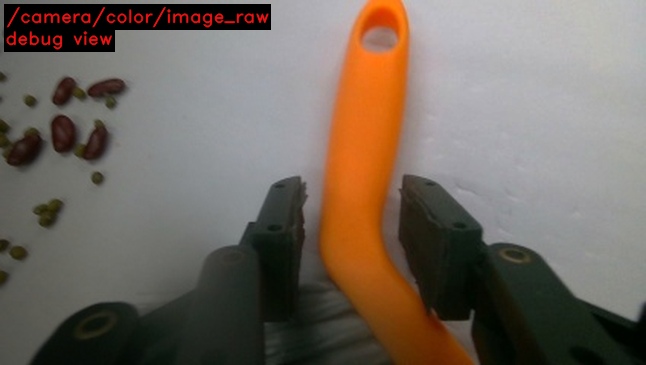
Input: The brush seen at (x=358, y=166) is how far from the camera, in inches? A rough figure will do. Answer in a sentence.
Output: In this image, the depth of the brush seen at (x=358, y=166) is roughly 4 inches.
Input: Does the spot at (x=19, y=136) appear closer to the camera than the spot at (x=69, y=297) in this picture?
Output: No
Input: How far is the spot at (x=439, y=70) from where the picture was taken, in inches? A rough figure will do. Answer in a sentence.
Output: The spot at (x=439, y=70) is at a depth of 5 inches.
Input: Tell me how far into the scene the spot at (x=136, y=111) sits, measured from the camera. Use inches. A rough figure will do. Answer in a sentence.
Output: The spot at (x=136, y=111) appears at a camera distance of 5 inches.
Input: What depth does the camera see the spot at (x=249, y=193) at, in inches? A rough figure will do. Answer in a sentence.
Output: Relative to the camera, the spot at (x=249, y=193) sits at a depth of 5 inches.
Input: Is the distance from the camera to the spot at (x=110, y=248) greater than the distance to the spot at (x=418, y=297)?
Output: Yes
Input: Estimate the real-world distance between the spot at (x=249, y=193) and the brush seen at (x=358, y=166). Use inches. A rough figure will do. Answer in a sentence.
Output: As the crow flies, the spot at (x=249, y=193) to the brush seen at (x=358, y=166) is 2 inches.
